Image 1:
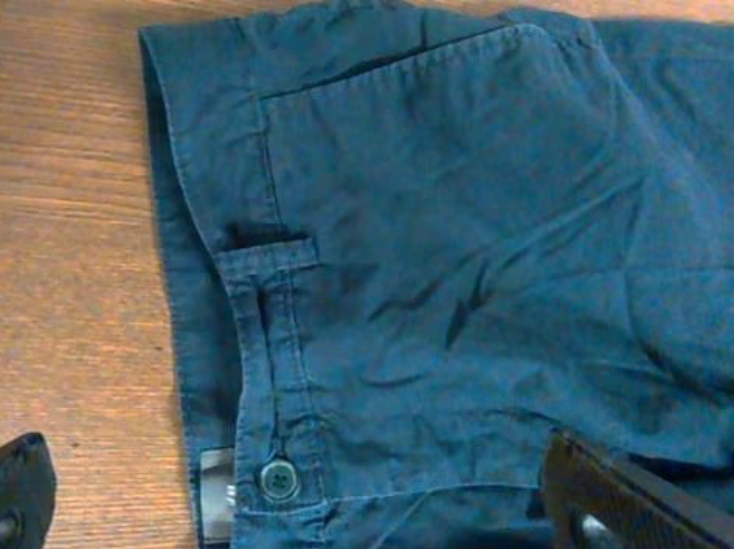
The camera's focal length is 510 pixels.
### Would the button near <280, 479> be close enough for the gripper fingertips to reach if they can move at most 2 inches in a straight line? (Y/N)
N

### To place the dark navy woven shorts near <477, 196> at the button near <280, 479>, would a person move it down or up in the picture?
down

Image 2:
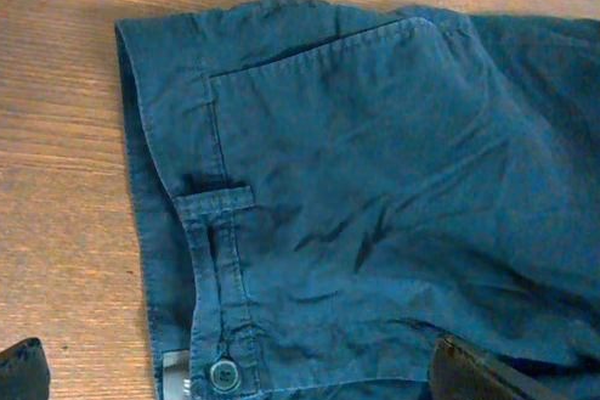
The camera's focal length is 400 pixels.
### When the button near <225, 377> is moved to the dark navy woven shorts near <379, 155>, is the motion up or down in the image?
up

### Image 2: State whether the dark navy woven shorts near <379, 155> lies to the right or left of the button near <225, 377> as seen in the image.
right

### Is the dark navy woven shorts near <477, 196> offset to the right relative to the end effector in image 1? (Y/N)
Y

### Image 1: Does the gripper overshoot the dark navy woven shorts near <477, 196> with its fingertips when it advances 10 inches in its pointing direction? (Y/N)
Y

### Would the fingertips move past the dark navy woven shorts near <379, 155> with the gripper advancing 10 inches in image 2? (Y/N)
Y

